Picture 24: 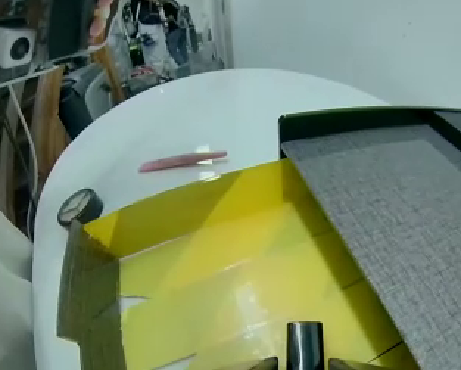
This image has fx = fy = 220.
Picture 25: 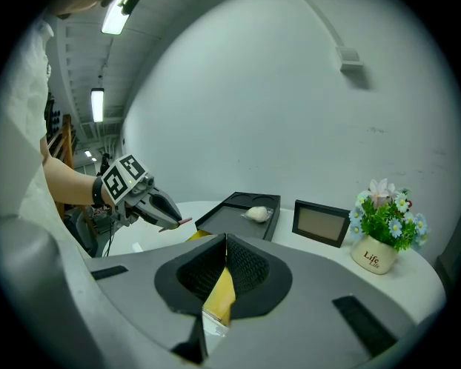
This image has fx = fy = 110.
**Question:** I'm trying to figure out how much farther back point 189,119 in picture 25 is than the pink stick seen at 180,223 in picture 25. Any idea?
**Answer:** Approximately 39.3 cm.

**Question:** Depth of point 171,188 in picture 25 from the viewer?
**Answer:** Approximately 102.1 cm.

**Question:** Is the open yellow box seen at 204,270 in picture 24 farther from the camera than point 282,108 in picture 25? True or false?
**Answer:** False.

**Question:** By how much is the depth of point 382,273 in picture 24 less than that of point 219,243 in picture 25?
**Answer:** 2.2 cm.

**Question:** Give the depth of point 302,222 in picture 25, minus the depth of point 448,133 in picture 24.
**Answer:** 15.2 cm.

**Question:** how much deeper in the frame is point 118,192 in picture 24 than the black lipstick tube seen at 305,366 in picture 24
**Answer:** Approximately 17.9 cm.

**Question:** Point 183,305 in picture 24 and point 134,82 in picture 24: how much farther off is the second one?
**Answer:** Approximately 158.9 cm.

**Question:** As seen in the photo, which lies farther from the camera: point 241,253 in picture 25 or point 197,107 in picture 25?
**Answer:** Point 197,107 in picture 25.

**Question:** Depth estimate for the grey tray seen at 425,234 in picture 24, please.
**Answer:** Approximately 8.0 cm.

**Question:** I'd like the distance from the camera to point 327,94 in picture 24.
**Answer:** Approximately 38.6 cm.

